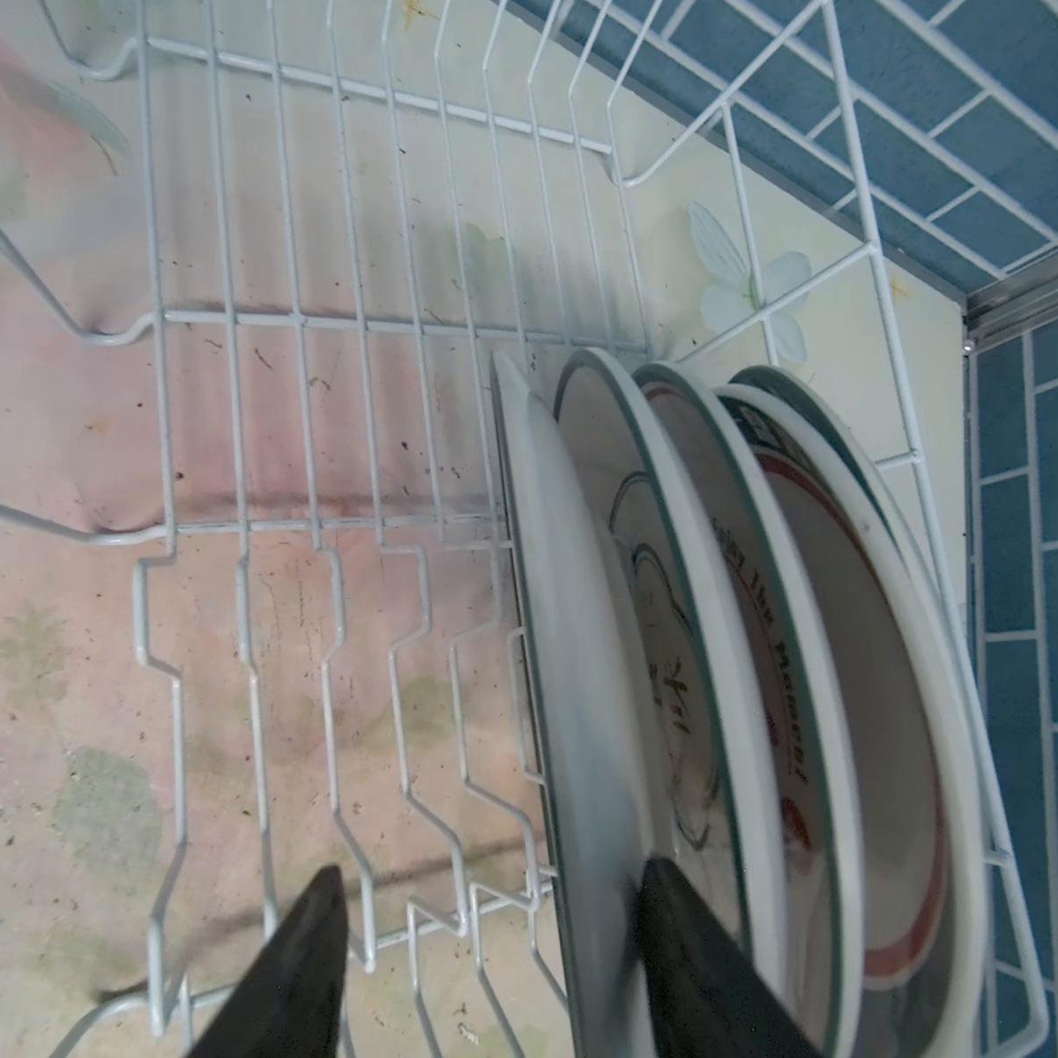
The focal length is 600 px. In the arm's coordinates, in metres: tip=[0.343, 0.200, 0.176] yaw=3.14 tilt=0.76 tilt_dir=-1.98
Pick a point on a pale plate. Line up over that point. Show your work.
Pale plate: pixel (920, 677)
Going straight down, the gripper lands at: (339, 771)
Gap right in the image ~ 0.089 m
Gap up in the image ~ 0.031 m
Image right, in the arm's axes = (cos(yaw), sin(yaw)) = (cos(3.14), sin(3.14)) = (-1.000, 0.002)
Image up, in the arm's axes = (-sin(yaw), cos(yaw)) = (-0.002, -1.000)
Move = gap right * image right + gap up * image up = 0.089 * (-1.000, 0.002) + 0.031 * (-0.002, -1.000) = (-0.089, -0.031) m
Goal = tip + move = (0.343, 0.200) + (-0.089, -0.031) = (0.254, 0.169) m
Length of the move = sqrt((-0.089)**2 + (-0.031)**2) = 0.094 m
Lined up before moving (within 0.02 m)? 0.094 >= 0.02, so no
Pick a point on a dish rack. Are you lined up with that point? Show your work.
Dish rack: pixel (591, 163)
Going straight down, the gripper lands at: (339, 771)
Gap right in the image ~ 0.131 m
Gap up in the image ~ 0.314 m
Image right, in the arm's axes = (cos(yaw), sin(yaw)) = (cos(3.14), sin(3.14)) = (-1.000, 0.002)
Image up, in the arm's axes = (-sin(yaw), cos(yaw)) = (-0.002, -1.000)
Move = gap right * image right + gap up * image up = 0.131 * (-1.000, 0.002) + 0.314 * (-0.002, -1.000) = (-0.132, -0.314) m
Goal = tip + move = (0.343, 0.200) + (-0.132, -0.314) = (0.211, -0.114) m
Length of the move = sqrt((-0.132)**2 + (-0.314)**2) = 0.341 m
Lined up (within 0.02 m)? 0.341 >= 0.02, so no
